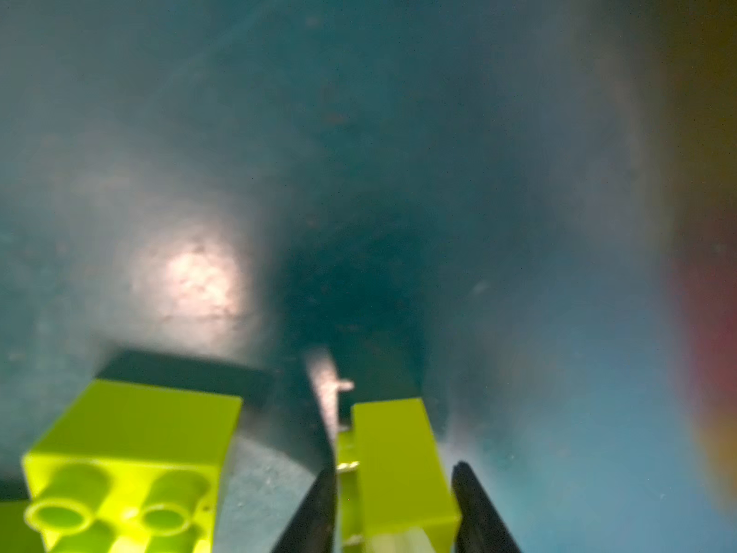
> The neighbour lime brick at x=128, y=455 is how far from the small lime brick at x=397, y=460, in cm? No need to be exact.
5 cm
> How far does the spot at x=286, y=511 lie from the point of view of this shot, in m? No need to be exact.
0.10 m
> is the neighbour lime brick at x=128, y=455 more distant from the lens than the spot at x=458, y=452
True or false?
False
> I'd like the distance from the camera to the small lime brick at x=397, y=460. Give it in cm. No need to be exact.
7 cm
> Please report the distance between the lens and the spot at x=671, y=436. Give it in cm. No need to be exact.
11 cm
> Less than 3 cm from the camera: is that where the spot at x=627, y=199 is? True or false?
False
